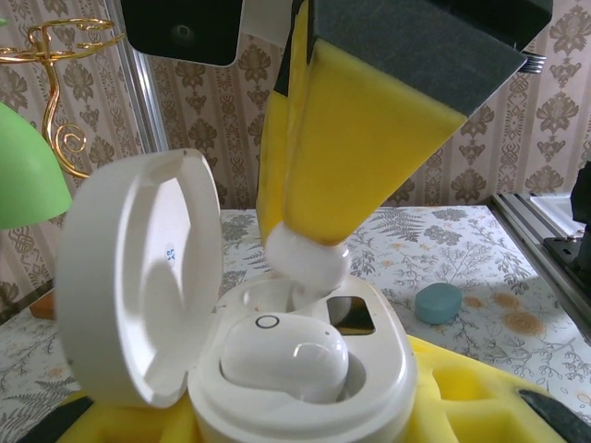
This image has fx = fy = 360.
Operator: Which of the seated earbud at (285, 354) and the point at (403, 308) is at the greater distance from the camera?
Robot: point at (403, 308)
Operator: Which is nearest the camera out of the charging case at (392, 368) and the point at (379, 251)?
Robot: charging case at (392, 368)
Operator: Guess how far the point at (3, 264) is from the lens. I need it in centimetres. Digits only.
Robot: 49.9
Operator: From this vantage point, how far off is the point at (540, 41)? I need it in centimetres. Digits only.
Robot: 61.3
